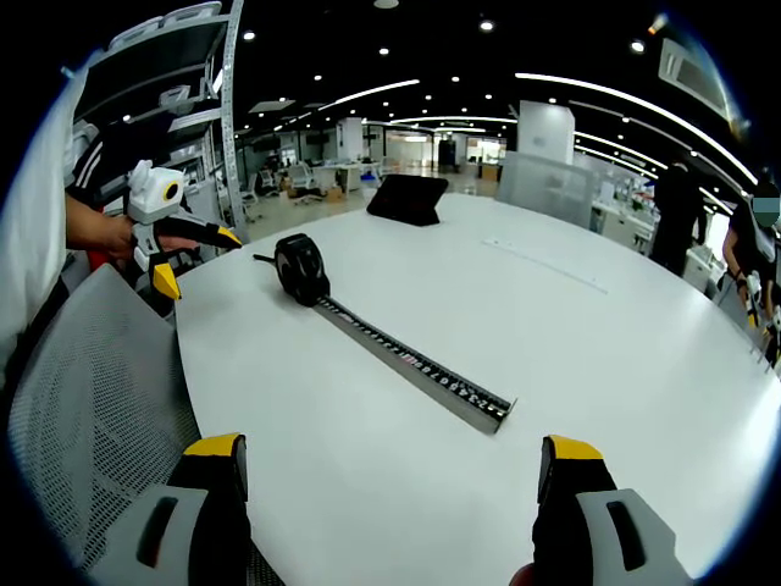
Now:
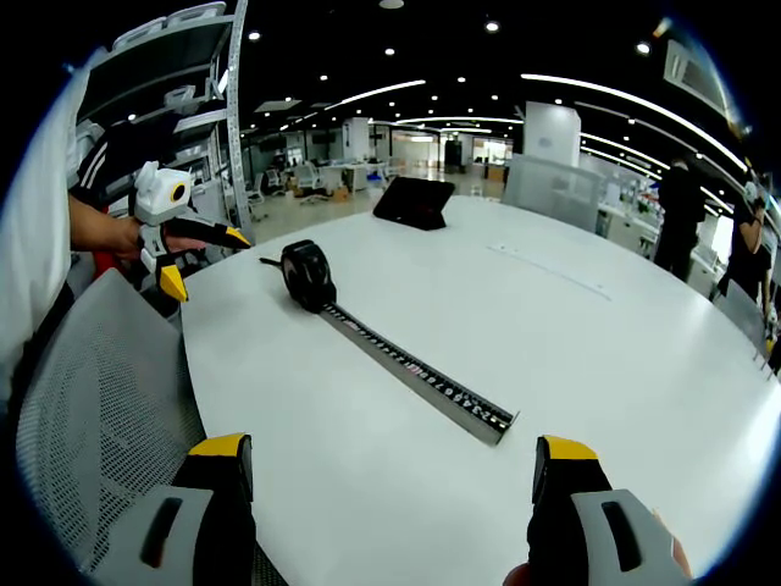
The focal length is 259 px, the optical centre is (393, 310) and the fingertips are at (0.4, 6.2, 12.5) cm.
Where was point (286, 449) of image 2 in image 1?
[280, 445]
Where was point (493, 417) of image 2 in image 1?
[490, 405]
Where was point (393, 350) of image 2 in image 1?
[387, 341]
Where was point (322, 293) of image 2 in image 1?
[316, 287]
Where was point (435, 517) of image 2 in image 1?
[434, 509]
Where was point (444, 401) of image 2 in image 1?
[440, 390]
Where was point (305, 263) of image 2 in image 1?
[299, 256]
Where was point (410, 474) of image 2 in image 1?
[407, 465]
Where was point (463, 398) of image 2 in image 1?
[459, 387]
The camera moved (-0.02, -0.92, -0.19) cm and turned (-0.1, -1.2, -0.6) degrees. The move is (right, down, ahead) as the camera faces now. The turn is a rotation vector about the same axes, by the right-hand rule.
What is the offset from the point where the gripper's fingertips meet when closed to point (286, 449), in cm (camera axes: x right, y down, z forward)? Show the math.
Same point in image 1: (280, 445)
Lens distortion: too large to triangulate
Depth: about 17.3 cm
Right of the camera: about -8.6 cm
Down from the camera: about 11.2 cm
Offset = (right, down, depth) - fingertips = (-8.6, 11.2, 17.3) - (0.4, 6.2, 12.5) = (-9.0, 5.0, 4.8) cm
Between the fingers? no
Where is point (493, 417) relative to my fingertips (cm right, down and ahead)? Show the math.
Same point in image 1: (490, 405)
Lens distortion: too large to triangulate
Depth: about 18.4 cm
Right of the camera: about 8.0 cm
Down from the camera: about 8.6 cm
Offset = (right, down, depth) - fingertips = (8.0, 8.6, 18.4) - (0.4, 6.2, 12.5) = (7.6, 2.4, 5.9) cm
Between the fingers? no
